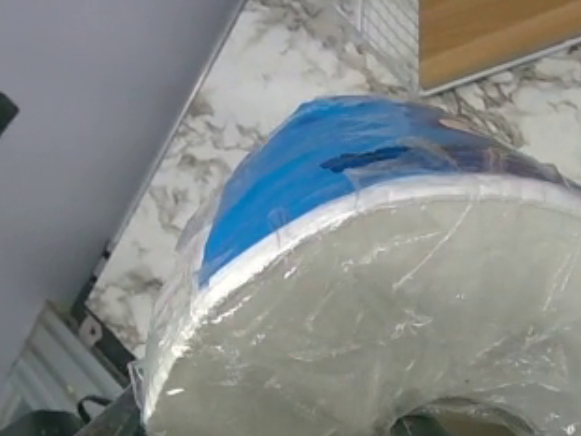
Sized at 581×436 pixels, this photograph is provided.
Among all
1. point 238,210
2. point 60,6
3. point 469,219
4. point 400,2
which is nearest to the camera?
point 469,219

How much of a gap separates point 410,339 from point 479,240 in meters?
0.018

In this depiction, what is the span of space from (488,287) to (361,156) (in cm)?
3.3

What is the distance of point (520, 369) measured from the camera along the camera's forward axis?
11.3 cm

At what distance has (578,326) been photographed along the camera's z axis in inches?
4.34

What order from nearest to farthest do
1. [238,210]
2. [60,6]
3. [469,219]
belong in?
1. [469,219]
2. [238,210]
3. [60,6]

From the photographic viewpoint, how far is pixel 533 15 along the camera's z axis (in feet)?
1.632

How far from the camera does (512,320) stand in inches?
4.32

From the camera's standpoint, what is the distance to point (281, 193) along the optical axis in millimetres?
123

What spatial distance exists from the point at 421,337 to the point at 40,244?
705mm

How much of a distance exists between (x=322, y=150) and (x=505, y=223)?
4.3 centimetres

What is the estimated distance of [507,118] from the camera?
496mm

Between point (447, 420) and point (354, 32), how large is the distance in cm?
54.0

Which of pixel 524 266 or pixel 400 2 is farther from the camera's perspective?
pixel 400 2

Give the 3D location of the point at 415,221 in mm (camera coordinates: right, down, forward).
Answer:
(18, 1, 106)

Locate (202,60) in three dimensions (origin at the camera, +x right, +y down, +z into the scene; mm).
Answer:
(-92, -164, 800)

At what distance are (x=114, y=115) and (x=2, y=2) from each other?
14.8 centimetres

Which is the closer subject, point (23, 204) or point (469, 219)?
point (469, 219)

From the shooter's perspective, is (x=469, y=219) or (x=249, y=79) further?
(x=249, y=79)

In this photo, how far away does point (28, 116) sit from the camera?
709 mm

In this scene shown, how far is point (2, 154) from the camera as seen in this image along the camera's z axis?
2.315 ft

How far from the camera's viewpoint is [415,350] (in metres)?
0.111

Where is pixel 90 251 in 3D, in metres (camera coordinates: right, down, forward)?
(-0.215, 0.037, 0.795)
